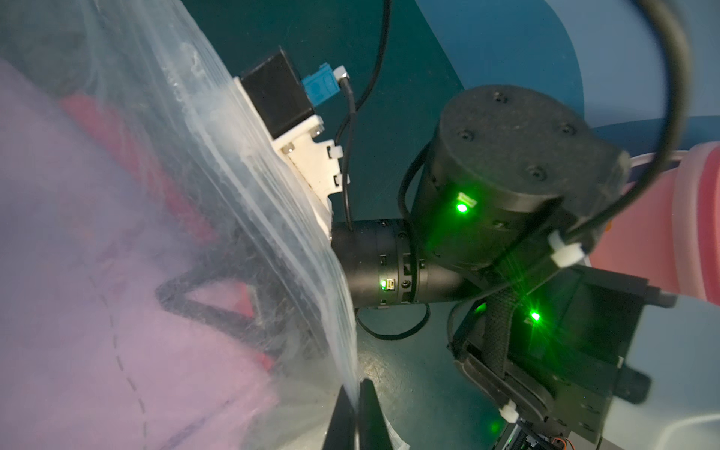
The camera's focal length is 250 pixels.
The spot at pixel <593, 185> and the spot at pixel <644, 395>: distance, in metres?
Somewhere around 0.087 metres.
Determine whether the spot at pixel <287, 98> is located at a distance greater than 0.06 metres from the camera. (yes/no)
yes
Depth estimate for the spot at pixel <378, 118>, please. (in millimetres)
Depth: 311 millimetres.
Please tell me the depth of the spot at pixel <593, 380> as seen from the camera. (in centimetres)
11.2 centimetres or so.
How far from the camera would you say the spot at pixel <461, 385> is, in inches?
Roughly 12.7 inches from the viewpoint.
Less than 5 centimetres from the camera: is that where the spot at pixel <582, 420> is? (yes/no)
no
